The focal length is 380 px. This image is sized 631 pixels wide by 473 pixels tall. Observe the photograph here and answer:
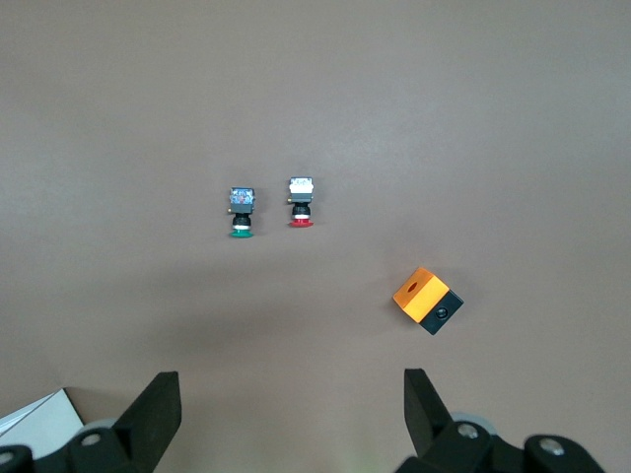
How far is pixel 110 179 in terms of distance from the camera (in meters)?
0.62

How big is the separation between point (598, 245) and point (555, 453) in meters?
0.70

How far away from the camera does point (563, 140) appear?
2.053ft

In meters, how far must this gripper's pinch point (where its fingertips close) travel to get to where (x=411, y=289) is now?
0.48

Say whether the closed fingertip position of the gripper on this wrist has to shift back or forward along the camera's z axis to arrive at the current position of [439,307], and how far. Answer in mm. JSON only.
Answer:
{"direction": "forward", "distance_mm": 415}

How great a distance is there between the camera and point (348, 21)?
59.7 centimetres

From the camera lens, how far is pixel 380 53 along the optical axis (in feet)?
1.98

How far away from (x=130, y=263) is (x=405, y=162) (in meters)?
0.49

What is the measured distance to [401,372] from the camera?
67.0cm

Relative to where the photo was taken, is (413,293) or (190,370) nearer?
(413,293)

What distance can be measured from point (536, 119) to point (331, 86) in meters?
0.34

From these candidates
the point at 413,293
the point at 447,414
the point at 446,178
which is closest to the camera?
the point at 447,414

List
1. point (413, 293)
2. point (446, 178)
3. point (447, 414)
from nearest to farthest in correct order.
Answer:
point (447, 414)
point (413, 293)
point (446, 178)

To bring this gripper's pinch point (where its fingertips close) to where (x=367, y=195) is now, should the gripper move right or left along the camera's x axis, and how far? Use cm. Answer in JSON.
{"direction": "right", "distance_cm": 9.2}

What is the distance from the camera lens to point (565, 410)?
68.5 cm

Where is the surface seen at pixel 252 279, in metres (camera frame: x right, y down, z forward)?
(-0.110, 0.070, 0.644)

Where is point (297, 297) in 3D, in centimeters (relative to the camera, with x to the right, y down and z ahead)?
(-3.5, 10.0, 64.9)

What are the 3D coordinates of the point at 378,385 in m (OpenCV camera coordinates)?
(0.106, 0.261, 0.672)

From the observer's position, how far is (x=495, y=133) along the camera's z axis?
623 millimetres

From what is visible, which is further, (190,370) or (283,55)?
(190,370)

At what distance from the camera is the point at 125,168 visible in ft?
2.02

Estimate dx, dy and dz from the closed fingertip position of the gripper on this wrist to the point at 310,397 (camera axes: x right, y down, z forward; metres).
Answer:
(-0.003, 0.222, 0.508)

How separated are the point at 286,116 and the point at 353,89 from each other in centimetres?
11.6

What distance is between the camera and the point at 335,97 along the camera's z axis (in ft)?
2.00

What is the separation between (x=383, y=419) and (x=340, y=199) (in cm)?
40.0

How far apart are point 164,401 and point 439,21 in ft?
2.17

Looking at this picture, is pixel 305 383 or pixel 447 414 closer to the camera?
pixel 447 414
